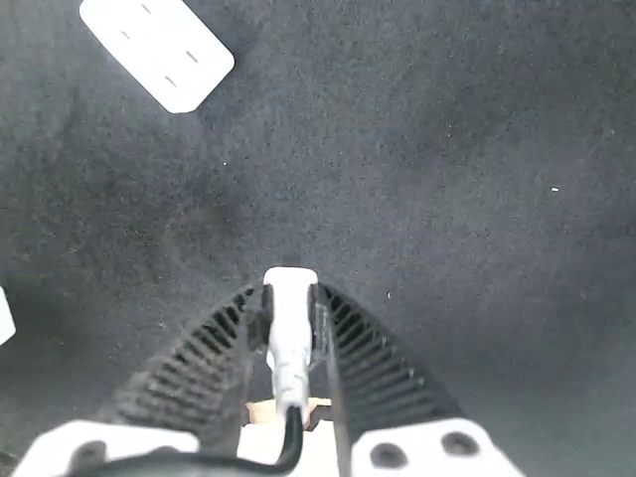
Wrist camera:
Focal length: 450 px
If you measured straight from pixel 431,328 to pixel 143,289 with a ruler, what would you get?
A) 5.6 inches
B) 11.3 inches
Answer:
A
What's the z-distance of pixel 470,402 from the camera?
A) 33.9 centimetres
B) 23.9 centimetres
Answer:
B
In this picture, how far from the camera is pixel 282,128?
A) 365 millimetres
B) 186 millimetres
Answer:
B
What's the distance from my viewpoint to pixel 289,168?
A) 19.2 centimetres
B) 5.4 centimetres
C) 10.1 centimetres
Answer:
A
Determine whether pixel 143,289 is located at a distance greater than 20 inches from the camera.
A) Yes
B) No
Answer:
B
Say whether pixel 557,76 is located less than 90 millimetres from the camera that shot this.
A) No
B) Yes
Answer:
A
